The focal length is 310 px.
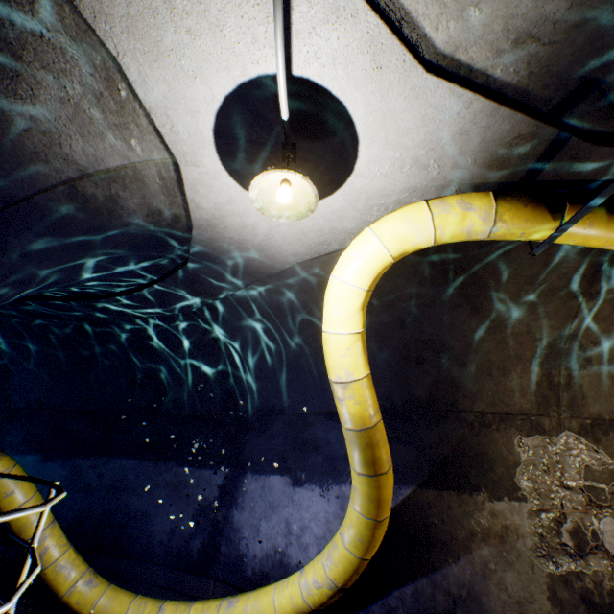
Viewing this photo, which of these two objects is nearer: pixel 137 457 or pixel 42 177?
pixel 42 177

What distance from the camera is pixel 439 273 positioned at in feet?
11.9

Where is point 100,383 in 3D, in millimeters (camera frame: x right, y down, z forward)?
(-4717, 1740, 7004)

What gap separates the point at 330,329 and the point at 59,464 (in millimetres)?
7429

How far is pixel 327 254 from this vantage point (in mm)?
3738

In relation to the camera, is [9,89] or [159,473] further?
[159,473]

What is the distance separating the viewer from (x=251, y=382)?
5789 mm

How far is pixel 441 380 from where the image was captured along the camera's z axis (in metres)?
4.00

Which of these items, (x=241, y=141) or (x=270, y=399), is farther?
(x=270, y=399)

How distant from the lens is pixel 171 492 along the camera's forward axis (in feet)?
19.7

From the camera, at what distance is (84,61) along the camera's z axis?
1942 millimetres

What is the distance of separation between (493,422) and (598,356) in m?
1.58

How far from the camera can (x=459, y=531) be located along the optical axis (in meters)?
3.49

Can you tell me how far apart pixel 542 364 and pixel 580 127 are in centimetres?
284

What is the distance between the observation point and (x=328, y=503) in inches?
168

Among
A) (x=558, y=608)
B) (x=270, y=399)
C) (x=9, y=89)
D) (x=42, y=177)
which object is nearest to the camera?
(x=9, y=89)

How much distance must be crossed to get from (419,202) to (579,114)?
1.14 m

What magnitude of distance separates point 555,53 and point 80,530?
372 inches

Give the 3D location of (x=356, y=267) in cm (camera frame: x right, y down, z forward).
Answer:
(44, -36, 274)

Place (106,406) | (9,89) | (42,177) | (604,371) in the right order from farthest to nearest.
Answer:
(106,406) → (604,371) → (42,177) → (9,89)

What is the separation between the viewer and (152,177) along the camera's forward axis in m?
2.76

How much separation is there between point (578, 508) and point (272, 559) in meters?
4.04

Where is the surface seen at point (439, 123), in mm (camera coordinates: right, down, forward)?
(921, -1274, 2129)
